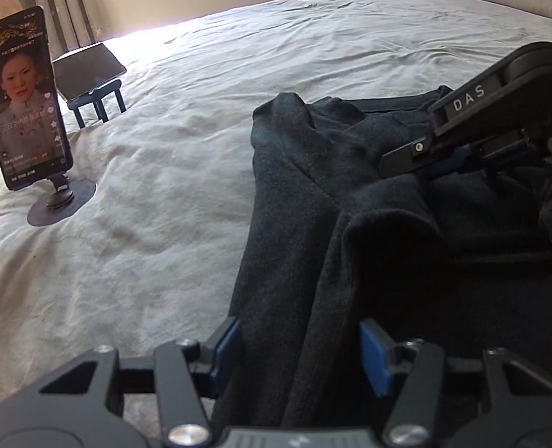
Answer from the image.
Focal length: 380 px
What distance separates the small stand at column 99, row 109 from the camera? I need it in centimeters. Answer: 50.2 cm
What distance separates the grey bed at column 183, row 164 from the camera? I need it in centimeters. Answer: 34.4 cm
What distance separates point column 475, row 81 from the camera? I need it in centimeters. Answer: 15.5 cm
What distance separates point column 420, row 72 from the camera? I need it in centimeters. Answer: 46.0 cm
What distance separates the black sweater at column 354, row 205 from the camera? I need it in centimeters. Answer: 20.8 cm
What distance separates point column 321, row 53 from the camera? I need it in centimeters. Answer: 58.3 cm
